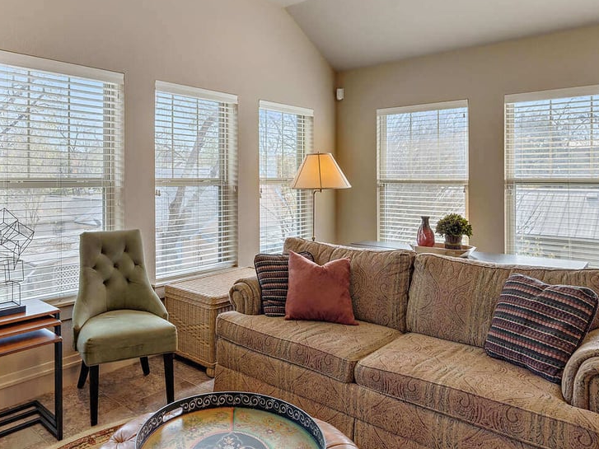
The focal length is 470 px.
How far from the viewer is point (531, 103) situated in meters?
4.55

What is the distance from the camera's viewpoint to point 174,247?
3777mm

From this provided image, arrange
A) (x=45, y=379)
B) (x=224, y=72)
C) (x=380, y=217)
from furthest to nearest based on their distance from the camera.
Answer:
(x=380, y=217) → (x=224, y=72) → (x=45, y=379)

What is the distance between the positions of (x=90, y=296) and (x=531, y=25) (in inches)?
166

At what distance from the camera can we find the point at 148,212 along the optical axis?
3.49 metres

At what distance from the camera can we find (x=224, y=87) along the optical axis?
4066 millimetres

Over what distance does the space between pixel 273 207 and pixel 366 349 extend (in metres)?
2.46

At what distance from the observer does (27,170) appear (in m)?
2.75

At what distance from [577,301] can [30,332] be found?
2.66 m

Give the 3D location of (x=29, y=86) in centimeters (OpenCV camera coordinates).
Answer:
(-171, -88, 270)

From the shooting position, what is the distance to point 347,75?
217 inches

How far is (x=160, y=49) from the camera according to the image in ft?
11.3

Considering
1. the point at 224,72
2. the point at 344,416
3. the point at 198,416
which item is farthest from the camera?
the point at 224,72

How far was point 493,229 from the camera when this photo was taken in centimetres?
479

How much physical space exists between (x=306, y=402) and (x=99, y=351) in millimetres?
1146

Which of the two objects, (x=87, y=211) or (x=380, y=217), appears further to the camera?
(x=380, y=217)

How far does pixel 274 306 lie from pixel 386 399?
3.10 feet

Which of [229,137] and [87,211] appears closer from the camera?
[87,211]

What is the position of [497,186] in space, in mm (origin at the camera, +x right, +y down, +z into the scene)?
(1792, -372, 4725)

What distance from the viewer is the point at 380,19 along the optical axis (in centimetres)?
454

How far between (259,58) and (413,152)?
6.30 feet

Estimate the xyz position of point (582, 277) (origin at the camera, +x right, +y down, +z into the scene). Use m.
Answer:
(1.37, 0.25, 2.62)

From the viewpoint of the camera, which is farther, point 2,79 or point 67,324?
point 67,324
